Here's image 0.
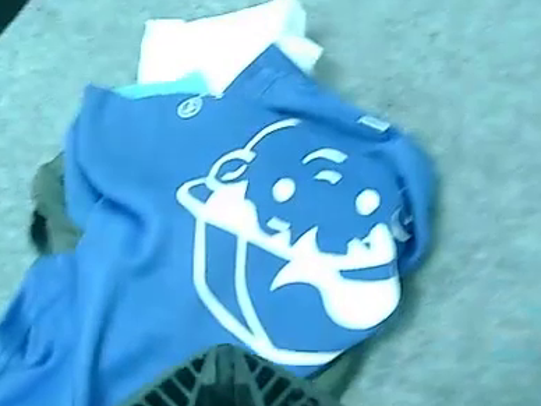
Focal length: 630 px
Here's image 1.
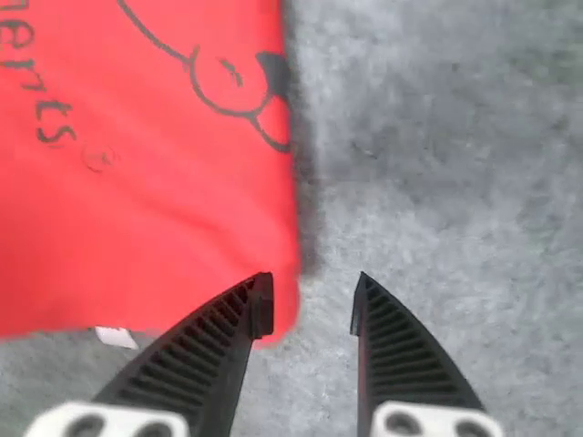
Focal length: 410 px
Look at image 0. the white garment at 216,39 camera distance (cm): 42
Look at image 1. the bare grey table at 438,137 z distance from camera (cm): 15
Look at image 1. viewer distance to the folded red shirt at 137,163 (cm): 15
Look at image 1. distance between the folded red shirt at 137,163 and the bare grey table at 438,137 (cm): 11
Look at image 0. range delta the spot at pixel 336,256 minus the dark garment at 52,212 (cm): -5
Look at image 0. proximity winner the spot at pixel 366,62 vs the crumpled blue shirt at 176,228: crumpled blue shirt at 176,228
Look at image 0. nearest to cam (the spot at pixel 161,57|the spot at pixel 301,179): spot at pixel 301,179
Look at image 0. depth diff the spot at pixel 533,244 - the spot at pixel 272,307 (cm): 5
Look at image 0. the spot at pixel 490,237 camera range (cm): 35
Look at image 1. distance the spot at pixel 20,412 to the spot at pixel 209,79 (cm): 19
